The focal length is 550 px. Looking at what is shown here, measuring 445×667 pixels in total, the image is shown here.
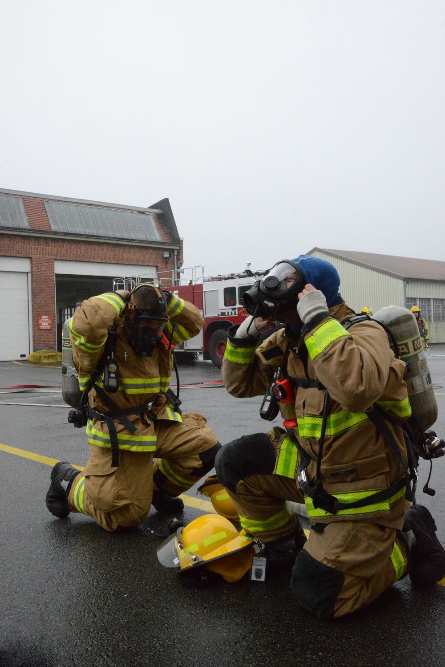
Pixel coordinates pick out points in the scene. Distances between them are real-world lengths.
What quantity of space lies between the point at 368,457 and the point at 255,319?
2.71ft

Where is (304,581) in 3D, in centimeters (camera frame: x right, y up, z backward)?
(33, -100, -221)

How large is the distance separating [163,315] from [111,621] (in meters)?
1.64

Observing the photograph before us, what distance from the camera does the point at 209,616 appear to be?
2268 millimetres

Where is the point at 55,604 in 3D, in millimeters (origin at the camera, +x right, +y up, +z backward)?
(-743, -1204, -2436)

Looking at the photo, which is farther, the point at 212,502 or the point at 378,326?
the point at 212,502

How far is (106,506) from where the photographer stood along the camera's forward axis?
10.2ft

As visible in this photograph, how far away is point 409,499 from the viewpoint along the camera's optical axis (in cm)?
233

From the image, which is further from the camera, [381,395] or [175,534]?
[175,534]

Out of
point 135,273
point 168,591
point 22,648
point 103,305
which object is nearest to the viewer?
point 22,648

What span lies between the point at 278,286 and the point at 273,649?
139 cm

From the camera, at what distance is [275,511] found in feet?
8.75

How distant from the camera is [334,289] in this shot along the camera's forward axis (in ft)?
7.91

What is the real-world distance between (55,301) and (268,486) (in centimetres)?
2192

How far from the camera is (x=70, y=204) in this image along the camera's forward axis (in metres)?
24.6

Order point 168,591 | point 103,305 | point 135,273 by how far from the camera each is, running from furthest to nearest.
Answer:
1. point 135,273
2. point 103,305
3. point 168,591

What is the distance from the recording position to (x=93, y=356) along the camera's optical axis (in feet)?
10.2

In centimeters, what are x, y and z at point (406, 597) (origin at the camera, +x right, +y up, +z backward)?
(79, -114, -236)

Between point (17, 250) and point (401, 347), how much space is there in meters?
22.0

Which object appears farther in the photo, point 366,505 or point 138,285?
point 138,285

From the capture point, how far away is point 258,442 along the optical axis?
8.70 ft

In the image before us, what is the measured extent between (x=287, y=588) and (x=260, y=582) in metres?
0.13

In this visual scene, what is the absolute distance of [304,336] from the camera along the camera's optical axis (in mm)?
2195
